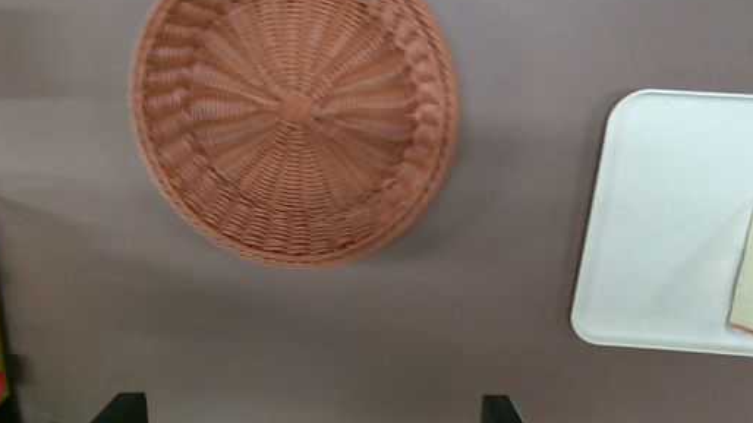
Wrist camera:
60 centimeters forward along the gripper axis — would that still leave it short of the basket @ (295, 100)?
no

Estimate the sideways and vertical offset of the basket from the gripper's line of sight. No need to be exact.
left by 5 centimeters, up by 10 centimeters

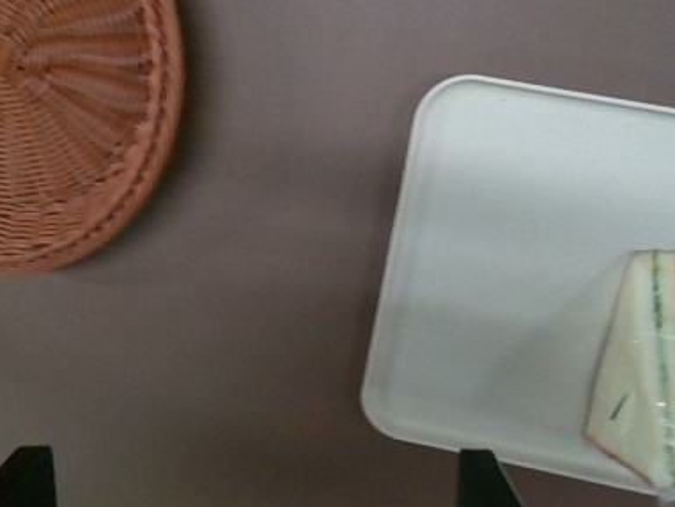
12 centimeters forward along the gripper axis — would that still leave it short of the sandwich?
yes

